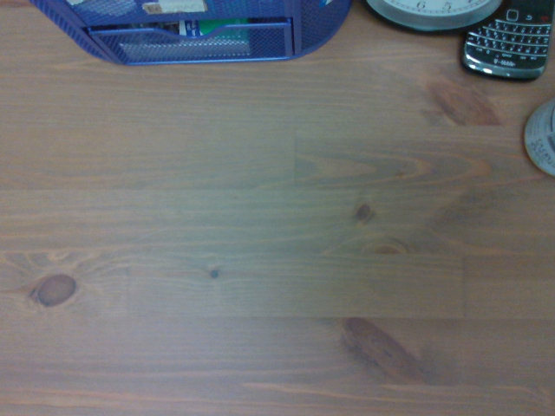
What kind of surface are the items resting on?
A brown wooden tabletop
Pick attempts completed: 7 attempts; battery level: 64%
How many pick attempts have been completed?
7 pick attempts have been completed.
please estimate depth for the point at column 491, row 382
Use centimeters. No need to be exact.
40
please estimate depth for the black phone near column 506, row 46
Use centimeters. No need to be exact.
41
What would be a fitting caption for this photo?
A mostly clear wooden desktop with a few items along its far edge.
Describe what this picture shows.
A wooden surface with visible knots and grain is seen from above, with a blue mesh organizer, part of a round dial, a phone with a keyboard and part of a round object near the edges.
